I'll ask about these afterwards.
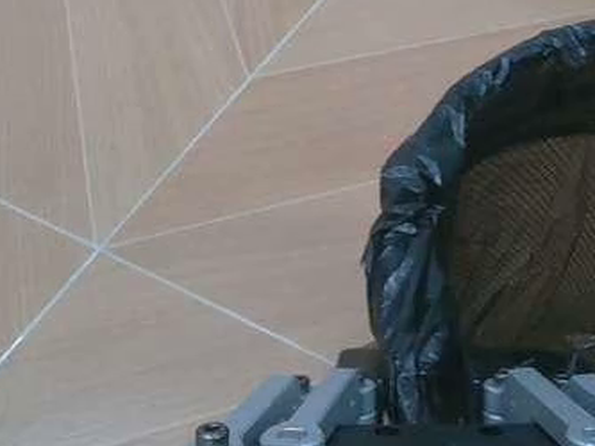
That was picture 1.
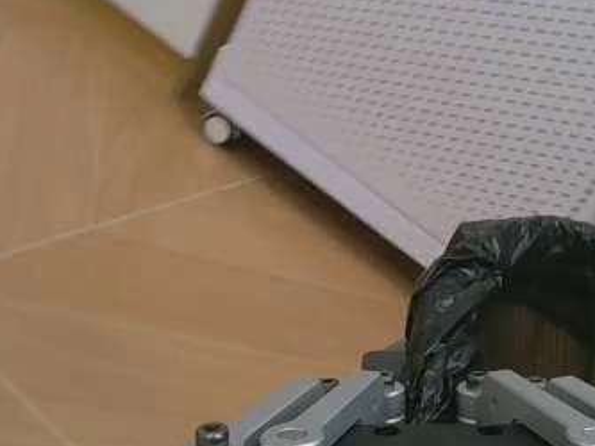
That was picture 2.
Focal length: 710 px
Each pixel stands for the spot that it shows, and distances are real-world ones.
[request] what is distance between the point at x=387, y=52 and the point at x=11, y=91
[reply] 48 centimeters.
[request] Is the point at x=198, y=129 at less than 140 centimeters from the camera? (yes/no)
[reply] Yes.
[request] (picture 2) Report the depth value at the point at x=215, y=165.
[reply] 102 centimeters.
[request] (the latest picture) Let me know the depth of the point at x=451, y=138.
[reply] 87 centimeters.
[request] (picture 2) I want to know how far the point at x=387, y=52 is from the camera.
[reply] 89 centimeters.
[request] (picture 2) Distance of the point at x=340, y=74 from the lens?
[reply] 93 centimeters.
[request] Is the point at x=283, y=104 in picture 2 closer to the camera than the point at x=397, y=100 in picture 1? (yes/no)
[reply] No.
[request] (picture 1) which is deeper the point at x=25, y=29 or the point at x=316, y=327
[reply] The point at x=25, y=29.
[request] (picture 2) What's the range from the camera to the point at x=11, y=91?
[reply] 93 centimeters.
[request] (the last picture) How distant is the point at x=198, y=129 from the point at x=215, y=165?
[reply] 10 centimeters.
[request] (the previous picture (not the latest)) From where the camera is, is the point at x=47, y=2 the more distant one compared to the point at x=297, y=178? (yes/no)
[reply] Yes.
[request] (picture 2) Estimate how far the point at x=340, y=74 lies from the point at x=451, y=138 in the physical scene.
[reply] 17 centimeters.
